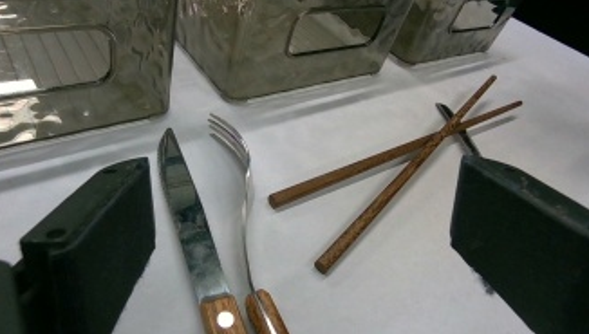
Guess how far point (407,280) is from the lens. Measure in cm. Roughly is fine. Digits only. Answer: 19
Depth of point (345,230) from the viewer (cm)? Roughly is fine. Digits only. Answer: 19
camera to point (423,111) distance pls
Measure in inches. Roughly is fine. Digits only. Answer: 12
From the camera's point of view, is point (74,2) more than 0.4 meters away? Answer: no
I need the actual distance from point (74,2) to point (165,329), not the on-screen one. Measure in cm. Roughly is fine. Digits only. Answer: 13
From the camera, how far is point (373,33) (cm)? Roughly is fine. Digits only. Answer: 29
